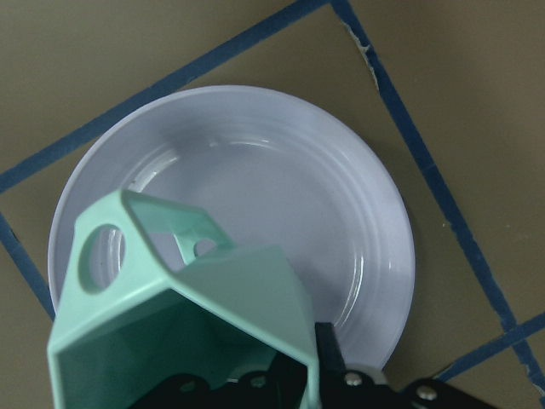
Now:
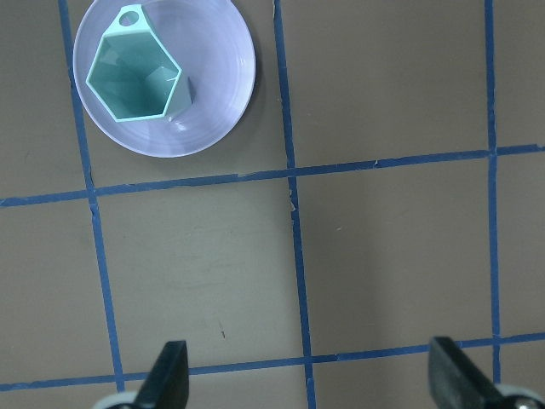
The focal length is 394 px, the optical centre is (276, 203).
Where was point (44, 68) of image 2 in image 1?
[14, 342]
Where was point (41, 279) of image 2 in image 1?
out of view
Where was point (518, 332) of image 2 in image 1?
out of view
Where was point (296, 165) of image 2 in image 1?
[523, 312]
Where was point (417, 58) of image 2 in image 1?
out of view
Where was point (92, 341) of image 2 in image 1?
out of view
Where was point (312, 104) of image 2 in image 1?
[510, 194]
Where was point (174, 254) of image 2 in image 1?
out of view
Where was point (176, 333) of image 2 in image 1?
out of view
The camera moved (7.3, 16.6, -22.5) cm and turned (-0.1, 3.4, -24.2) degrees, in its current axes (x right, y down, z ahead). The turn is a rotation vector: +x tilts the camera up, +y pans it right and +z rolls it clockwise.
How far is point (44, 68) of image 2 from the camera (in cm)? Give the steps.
Same point in image 1: (14, 342)
Lens distortion: small
Without the rotation = (14, 342) rotated by (0.1, -3.4, 24.2) degrees = (-57, 218)
Disparity in y = 218 - 68 = 150 px
Pixels from centre = 218 - 203 = 15 px
Depth = (focal length × move down - pixels from centre × move ahead) / disparity = (394 × 16.6 - 15 × (-22.5)) / 150 = (6540.4 - (-337.5)) / 150 = 6877.9 / 150 = 45.9 cm
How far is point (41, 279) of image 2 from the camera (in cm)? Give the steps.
Same point in image 1: out of view, so can't triangulate
Depth by eye ≈ 48.9 cm
